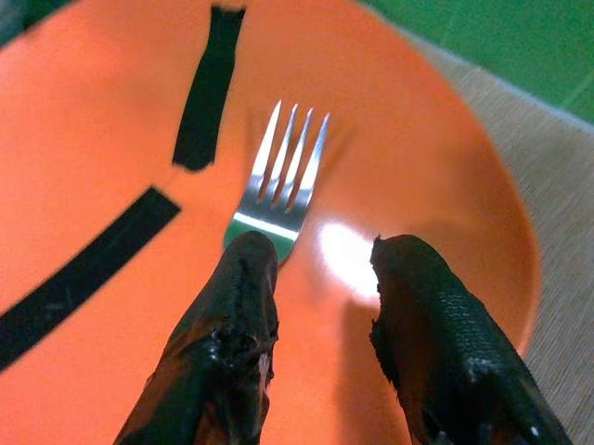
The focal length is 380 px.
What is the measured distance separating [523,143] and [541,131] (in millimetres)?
13

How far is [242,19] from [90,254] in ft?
0.424

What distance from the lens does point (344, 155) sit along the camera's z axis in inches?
5.92

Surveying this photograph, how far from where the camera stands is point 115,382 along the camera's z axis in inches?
4.61

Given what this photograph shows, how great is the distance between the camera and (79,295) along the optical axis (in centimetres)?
13.0

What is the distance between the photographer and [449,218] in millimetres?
138

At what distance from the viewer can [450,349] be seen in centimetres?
6.2

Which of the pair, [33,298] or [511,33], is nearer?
[33,298]

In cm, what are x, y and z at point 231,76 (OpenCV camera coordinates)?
(-3.0, -6.4, 17.0)

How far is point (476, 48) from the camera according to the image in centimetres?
19.4

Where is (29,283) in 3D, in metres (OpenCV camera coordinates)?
(-0.094, 0.023, 0.131)

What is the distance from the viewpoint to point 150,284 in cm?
13.1

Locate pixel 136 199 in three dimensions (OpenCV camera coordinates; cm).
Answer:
(-6.2, -0.7, 14.5)

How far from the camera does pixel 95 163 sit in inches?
5.96

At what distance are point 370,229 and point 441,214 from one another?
0.089 ft

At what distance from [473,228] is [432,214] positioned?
0.015 meters

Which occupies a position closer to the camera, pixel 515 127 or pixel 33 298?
pixel 33 298

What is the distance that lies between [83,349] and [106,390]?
0.052 ft

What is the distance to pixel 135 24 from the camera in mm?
175

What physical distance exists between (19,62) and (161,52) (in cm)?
5.8
